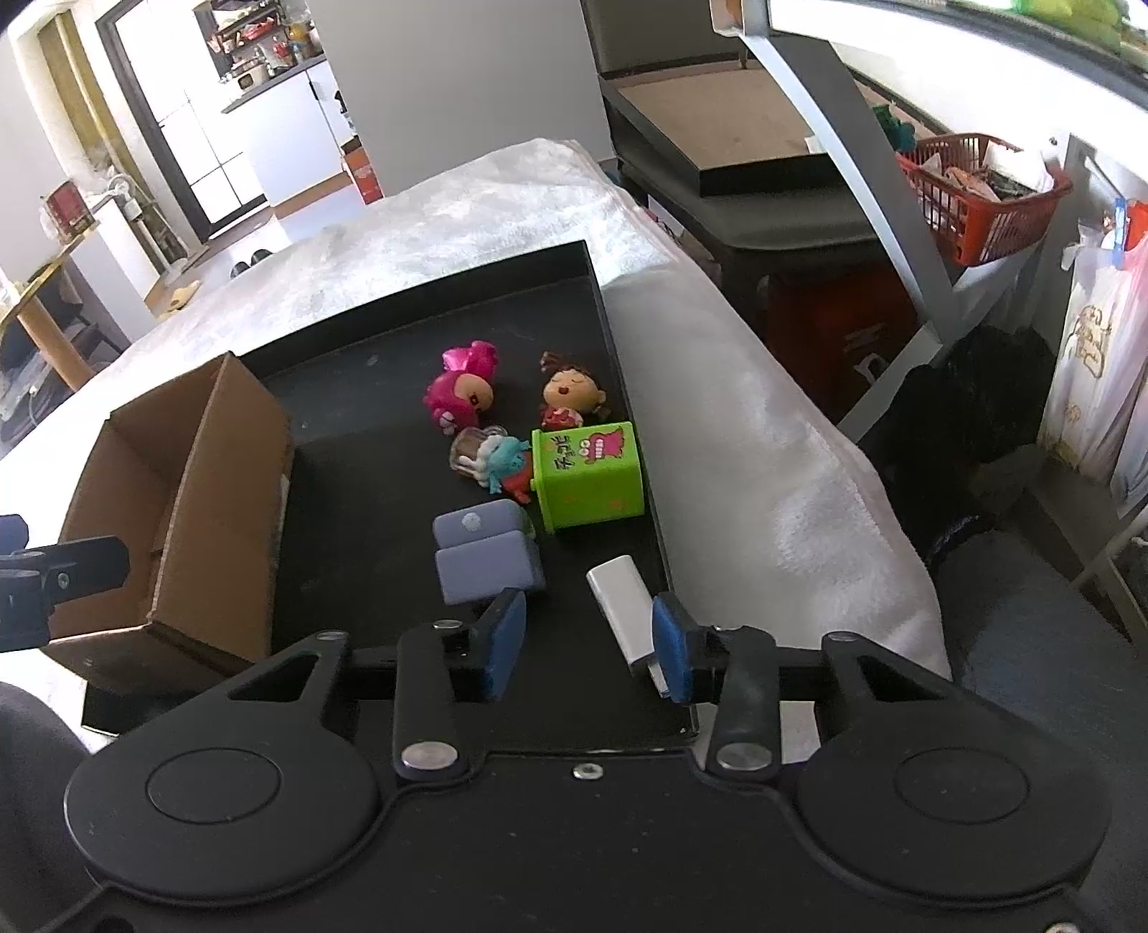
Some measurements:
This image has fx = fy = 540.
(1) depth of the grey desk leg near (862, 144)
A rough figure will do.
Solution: The grey desk leg near (862, 144) sits about 29 cm away.
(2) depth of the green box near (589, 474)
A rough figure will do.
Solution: The green box near (589, 474) sits about 24 cm away.
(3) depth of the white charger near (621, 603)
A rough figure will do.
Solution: The white charger near (621, 603) sits about 22 cm away.
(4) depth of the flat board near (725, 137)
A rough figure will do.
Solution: The flat board near (725, 137) sits about 55 cm away.
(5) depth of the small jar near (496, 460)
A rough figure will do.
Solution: The small jar near (496, 460) sits about 29 cm away.
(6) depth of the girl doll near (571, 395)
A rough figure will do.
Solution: The girl doll near (571, 395) sits about 30 cm away.
